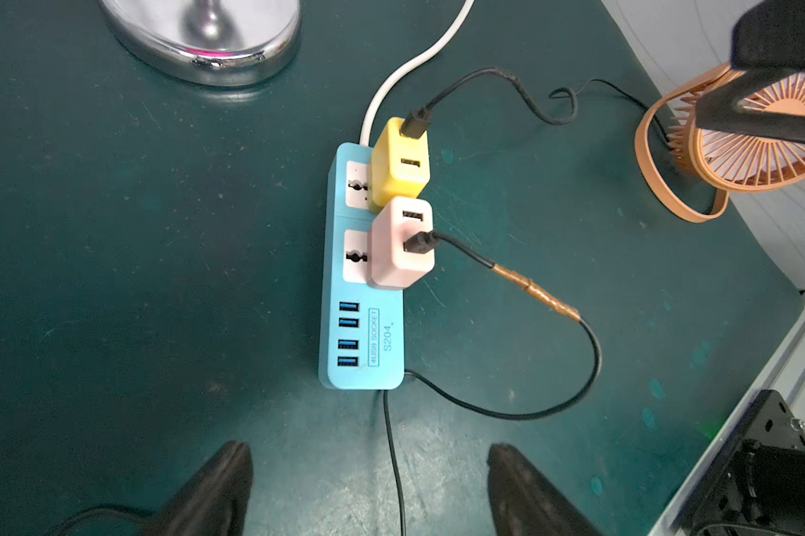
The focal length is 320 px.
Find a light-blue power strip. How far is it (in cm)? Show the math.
Position in the image: (360, 362)
Endpoints: (360, 389), (367, 146)
Apparent size = √((367 − 360)² + (389 − 146)²) = 243 px
Real size ≈ 15.4 cm
Distance = focal length × real size ÷ apparent size = 320 × 15.4 ÷ 243 = 20.3 cm
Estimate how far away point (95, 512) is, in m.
0.162
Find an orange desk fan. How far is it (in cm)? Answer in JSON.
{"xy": [741, 162], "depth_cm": 32.9}
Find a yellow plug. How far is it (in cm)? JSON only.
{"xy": [398, 168], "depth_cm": 18.5}
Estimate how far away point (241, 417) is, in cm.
19.3
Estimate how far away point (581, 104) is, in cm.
36.7
